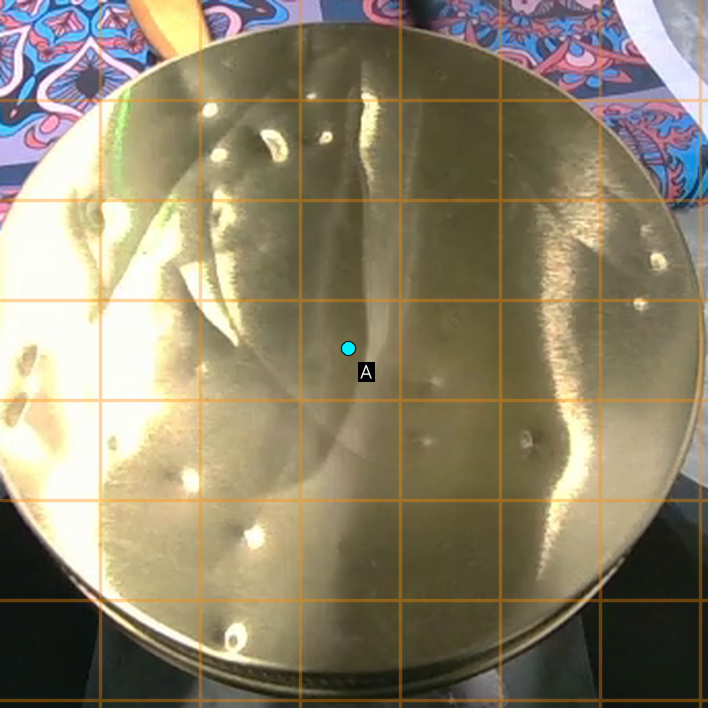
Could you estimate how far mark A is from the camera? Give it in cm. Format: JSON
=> {"estimate_cm": 8.7}
